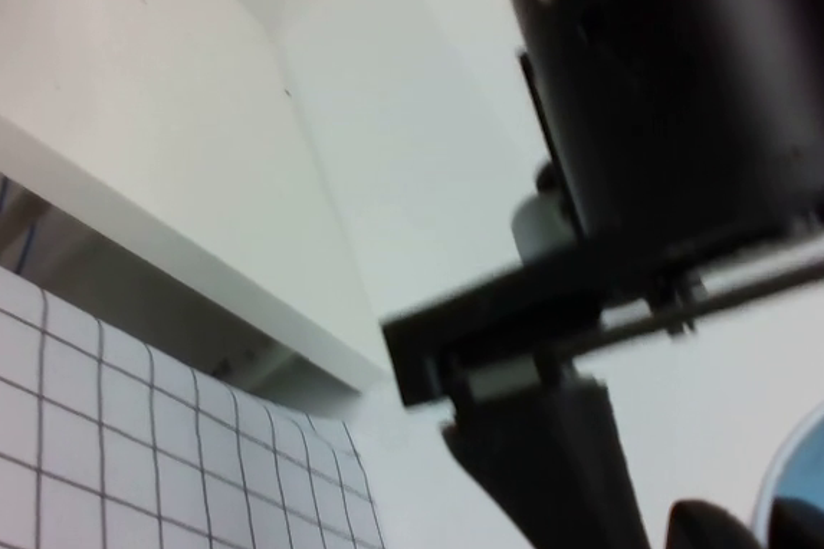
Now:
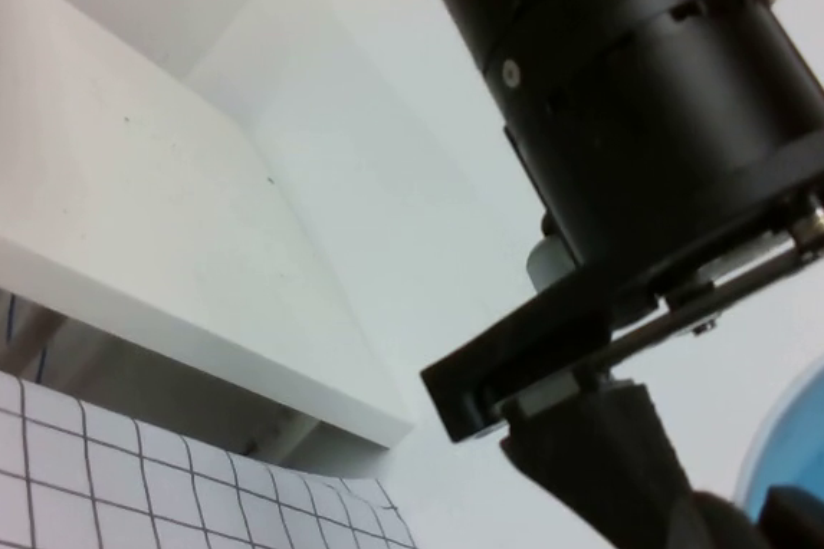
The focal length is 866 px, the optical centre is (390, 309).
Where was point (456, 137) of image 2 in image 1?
[490, 83]
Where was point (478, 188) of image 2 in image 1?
[503, 142]
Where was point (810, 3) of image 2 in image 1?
out of view
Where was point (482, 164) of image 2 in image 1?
[512, 117]
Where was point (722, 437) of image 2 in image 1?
[706, 447]
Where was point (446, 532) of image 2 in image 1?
[404, 489]
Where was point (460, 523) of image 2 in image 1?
[420, 483]
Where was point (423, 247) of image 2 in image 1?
[435, 194]
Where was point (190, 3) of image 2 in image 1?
out of view
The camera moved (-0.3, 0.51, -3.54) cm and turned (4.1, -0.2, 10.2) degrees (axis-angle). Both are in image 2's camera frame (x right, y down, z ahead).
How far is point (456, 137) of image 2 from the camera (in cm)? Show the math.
In image 1: (490, 83)
Lens distortion: small
Without the rotation = (490, 83) rotated by (-4.1, 0.2, -10.2) degrees = (456, 134)
Parallax in y = 134 − 137 = -3 px, too small to triangulate
Depth by eye ≈ 89.9 cm
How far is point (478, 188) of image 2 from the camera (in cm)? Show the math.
In image 1: (503, 142)
Lens distortion: small
Without the rotation = (503, 142) rotated by (-4.1, 0.2, -10.2) degrees = (479, 188)
Parallax in x = 479 − 478 = 1 px, too small to triangulate
Depth by eye ≈ 85.2 cm
